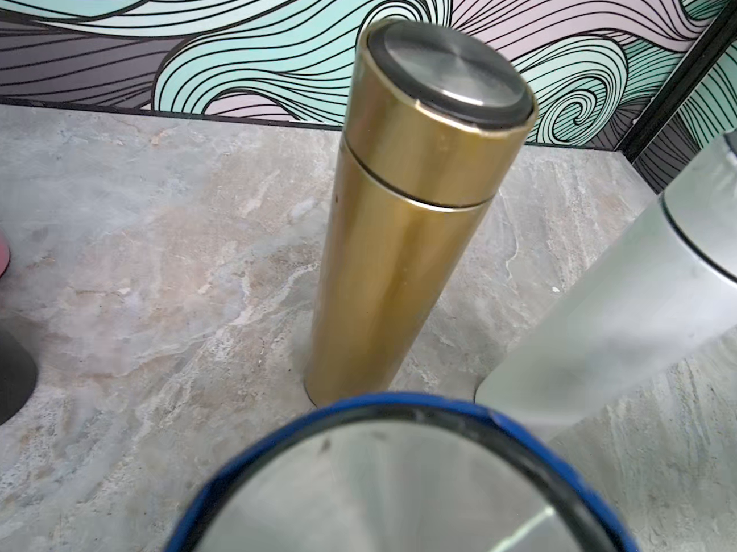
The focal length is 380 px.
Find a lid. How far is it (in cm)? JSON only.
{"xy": [439, 65], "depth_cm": 12.0}
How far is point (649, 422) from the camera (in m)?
0.365
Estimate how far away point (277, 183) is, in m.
0.397
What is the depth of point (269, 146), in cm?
42.2
